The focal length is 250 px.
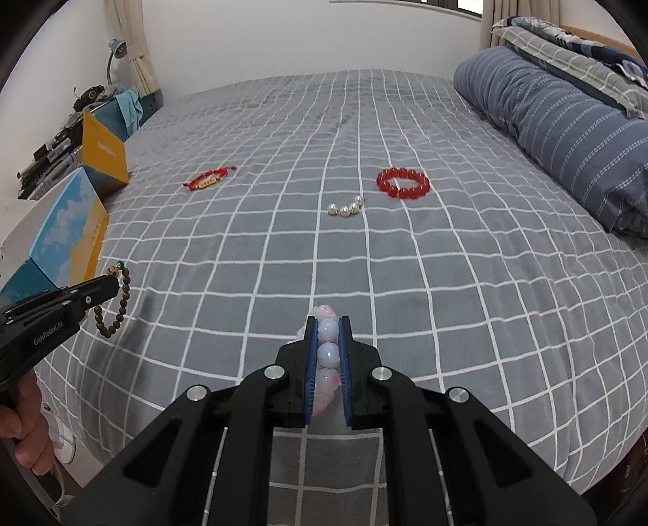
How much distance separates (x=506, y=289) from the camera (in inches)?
7.54

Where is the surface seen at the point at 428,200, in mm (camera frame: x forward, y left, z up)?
(283, -120, 78)

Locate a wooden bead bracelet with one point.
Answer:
(116, 302)

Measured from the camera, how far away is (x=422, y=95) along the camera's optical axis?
0.703m

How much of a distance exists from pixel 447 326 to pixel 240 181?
329 mm

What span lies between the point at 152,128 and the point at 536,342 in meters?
1.359

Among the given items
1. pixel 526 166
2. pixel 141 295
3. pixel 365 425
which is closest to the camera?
pixel 365 425

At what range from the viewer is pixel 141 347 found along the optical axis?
16.8cm

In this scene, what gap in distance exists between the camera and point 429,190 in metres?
0.299

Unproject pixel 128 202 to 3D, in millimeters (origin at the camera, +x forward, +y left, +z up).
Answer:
(345, 381, 116)

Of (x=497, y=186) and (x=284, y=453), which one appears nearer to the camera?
(x=284, y=453)

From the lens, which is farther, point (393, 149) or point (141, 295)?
point (393, 149)

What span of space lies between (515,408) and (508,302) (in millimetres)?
98

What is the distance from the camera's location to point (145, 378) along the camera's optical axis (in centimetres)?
14.9

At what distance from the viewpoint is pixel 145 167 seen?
0.483 metres

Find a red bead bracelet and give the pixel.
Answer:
(402,183)

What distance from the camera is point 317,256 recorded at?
23.1 centimetres

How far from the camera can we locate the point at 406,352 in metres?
0.169

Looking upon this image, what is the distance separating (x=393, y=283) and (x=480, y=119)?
2.478 feet
